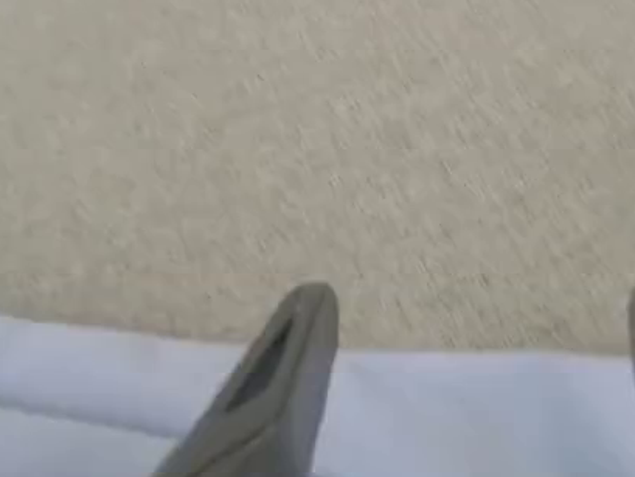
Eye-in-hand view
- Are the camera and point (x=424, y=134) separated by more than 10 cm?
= Yes.
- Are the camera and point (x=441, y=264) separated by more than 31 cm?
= No.
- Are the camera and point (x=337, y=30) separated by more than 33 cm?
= No.
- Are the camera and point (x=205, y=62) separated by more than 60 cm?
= No.
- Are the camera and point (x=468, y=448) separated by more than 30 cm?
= No.
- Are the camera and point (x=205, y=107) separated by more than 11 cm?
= Yes.
